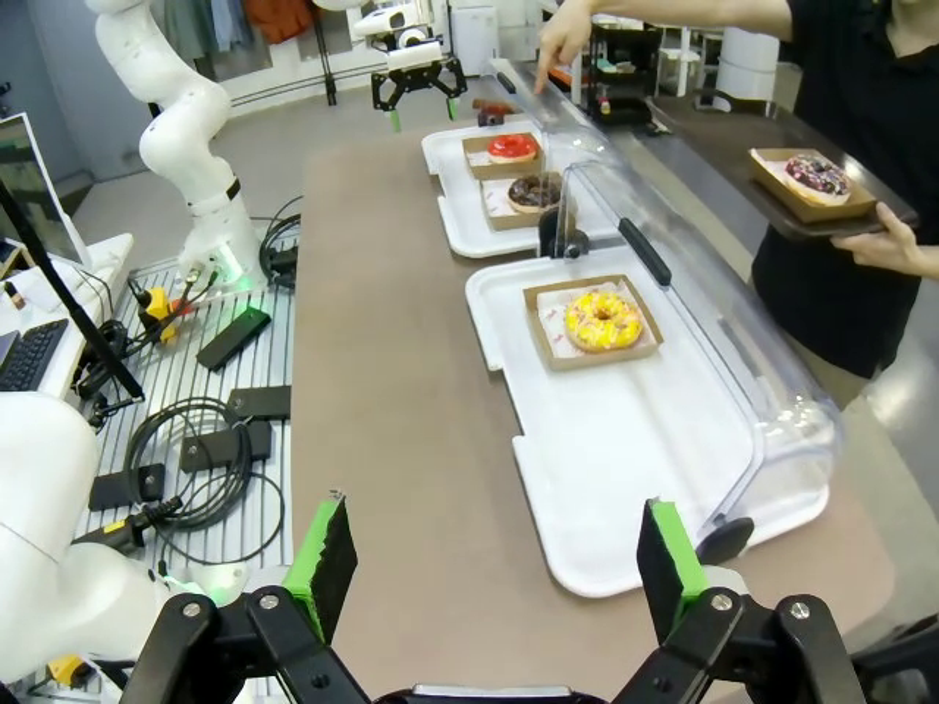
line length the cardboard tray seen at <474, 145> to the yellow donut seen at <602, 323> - 22.4 in.
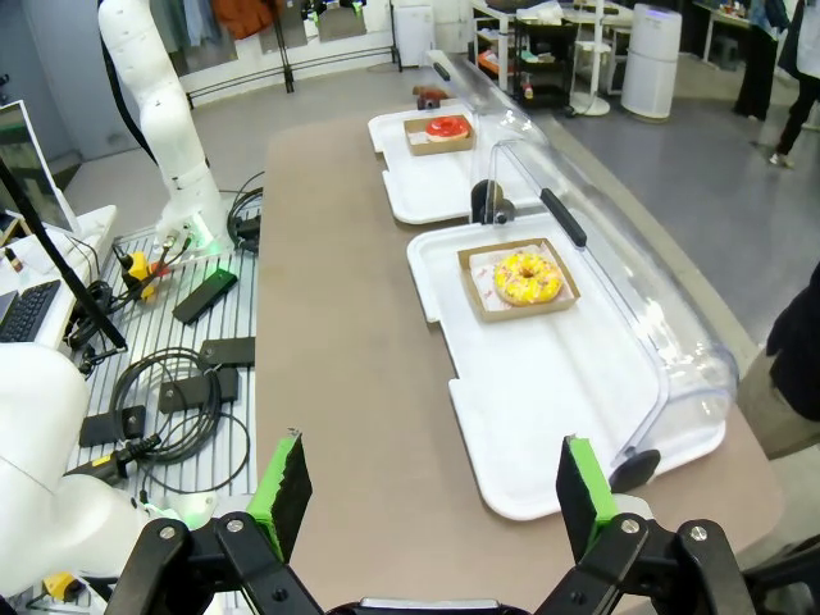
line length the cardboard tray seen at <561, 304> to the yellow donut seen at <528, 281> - 2.2 in.
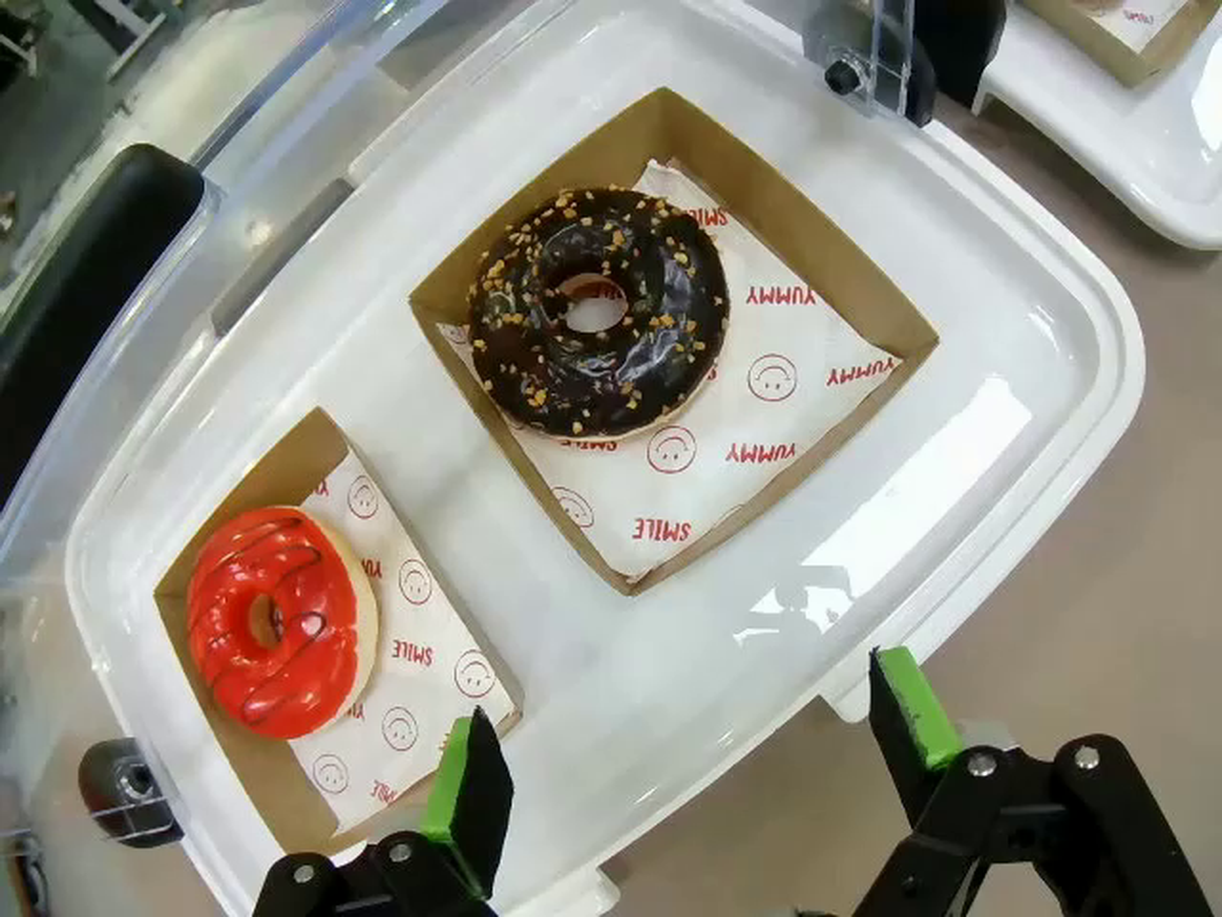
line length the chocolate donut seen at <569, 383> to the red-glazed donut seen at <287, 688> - 6.3 in.
